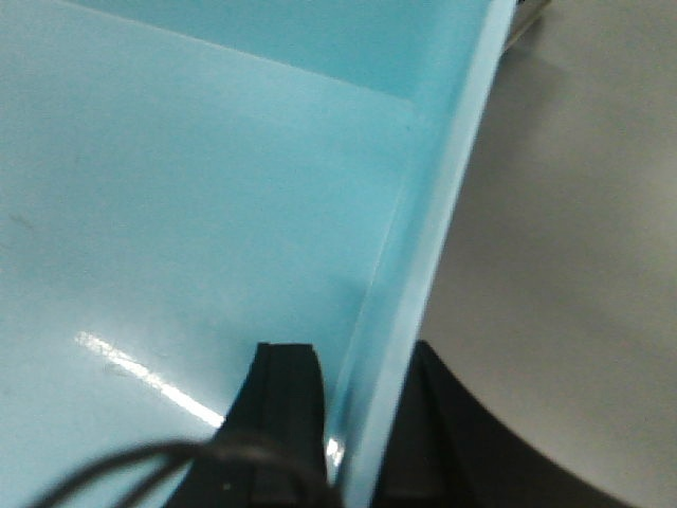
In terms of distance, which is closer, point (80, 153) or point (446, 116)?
point (446, 116)

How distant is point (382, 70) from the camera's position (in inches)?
7.43

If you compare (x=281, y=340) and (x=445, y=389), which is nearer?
(x=445, y=389)

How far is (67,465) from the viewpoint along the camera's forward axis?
0.172 m

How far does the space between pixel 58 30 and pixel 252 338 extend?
141 mm

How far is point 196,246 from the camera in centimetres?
18.0

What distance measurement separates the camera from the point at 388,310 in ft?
0.356

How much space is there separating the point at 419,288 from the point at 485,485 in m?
0.036

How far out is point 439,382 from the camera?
92 mm

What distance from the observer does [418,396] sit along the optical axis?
0.089 metres

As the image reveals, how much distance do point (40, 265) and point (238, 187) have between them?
0.071 meters

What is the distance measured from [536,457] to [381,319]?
0.052 m

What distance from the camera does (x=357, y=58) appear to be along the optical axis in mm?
187

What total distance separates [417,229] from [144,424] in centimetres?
11.5

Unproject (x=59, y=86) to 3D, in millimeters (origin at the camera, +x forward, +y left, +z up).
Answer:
(197, 104, 56)

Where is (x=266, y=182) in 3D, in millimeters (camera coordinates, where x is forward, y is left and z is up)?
(188, 26, 19)

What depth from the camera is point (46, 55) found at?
201 millimetres

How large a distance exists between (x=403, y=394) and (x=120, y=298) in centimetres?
11.9

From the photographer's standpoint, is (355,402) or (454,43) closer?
(355,402)

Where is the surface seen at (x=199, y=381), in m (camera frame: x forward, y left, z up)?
(0.173, 0.046, -0.048)

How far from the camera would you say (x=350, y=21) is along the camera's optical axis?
0.570 ft

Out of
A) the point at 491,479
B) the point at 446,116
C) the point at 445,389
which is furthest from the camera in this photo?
the point at 446,116

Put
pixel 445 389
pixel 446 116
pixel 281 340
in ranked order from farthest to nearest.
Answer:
pixel 281 340 > pixel 446 116 > pixel 445 389
